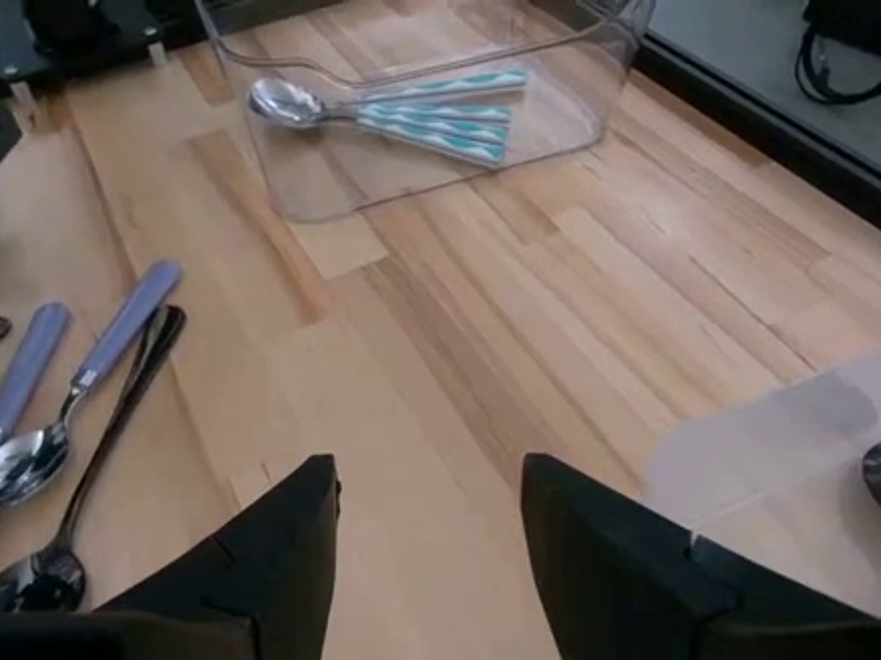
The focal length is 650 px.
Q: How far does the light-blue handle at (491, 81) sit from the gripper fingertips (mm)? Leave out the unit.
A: 427
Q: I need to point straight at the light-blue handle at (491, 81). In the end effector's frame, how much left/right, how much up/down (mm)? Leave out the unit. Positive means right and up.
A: 71, 83
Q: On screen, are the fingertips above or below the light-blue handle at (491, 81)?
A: below
